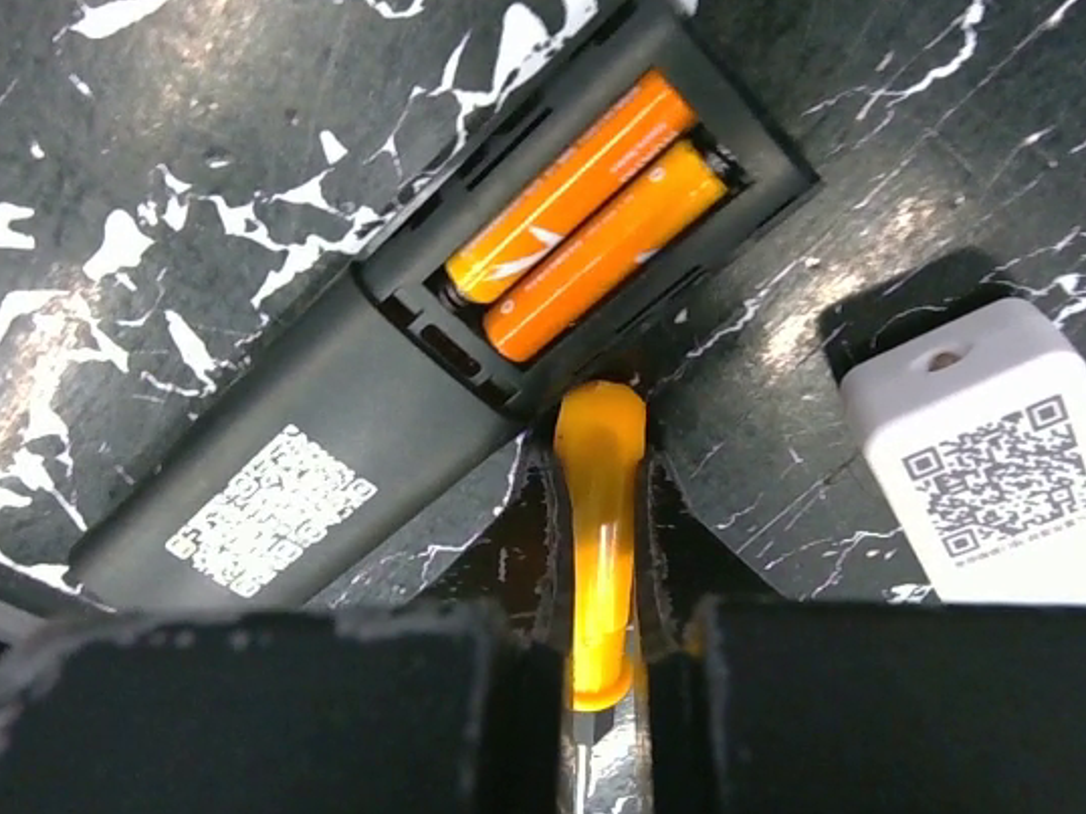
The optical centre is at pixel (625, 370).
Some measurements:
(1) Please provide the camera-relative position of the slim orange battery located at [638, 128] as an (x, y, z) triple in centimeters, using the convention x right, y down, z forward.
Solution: (0.2, -3.3, 10.6)
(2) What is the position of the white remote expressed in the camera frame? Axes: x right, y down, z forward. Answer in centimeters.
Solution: (5.4, 0.8, 12.1)
